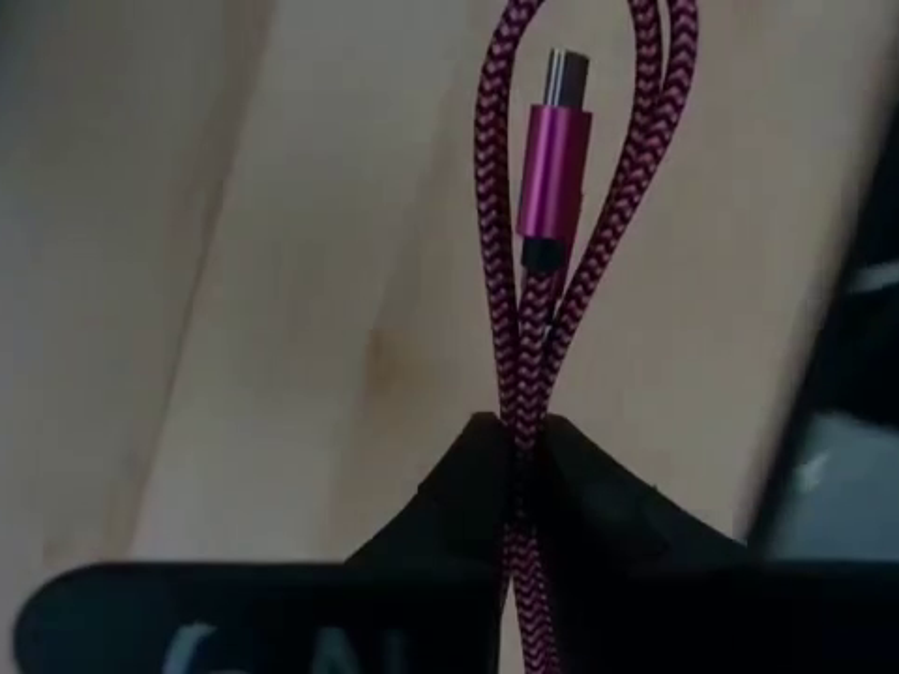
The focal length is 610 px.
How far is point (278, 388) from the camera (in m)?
0.17
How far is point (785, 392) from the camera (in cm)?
23.5
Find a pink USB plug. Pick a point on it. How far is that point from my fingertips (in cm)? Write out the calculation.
Where the fingertips would meet: pixel (522, 448), depth ≈ 11.0 cm
Pink USB plug: pixel (560, 122), depth ≈ 8.5 cm
Forward = object depth − fingertip depth = 8.5 − 11.0 = -2.5 cm
Right of the fingertips ≈ 0.3 cm
Down from the fingertips ≈ -5.0 cm
Straight-line distance = √(forward² + right² + down²) = √((-2.5)² + 0.3² + (-5.0)²) = 5.6 cm
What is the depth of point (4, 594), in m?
0.16
